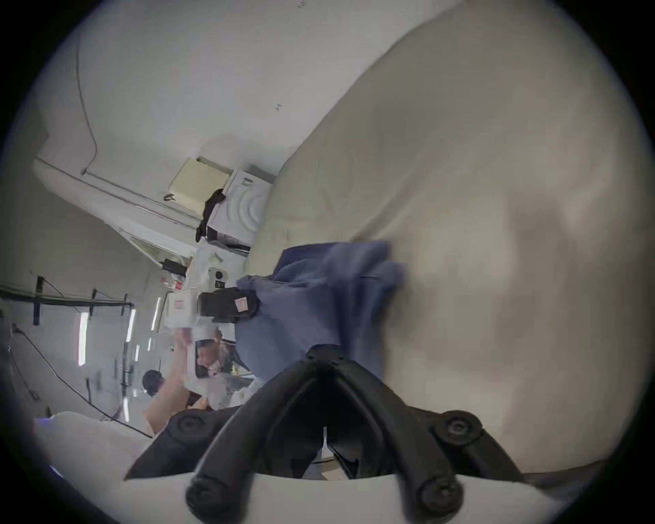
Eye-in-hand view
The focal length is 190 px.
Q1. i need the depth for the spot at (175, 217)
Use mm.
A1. 1678 millimetres

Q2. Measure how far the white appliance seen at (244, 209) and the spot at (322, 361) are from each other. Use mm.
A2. 1407 millimetres

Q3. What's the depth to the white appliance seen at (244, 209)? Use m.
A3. 1.286 metres

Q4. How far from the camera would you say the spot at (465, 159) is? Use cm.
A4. 13.3 centimetres

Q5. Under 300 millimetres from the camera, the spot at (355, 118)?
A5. no

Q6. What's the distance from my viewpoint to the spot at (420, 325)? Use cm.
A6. 13.6 centimetres

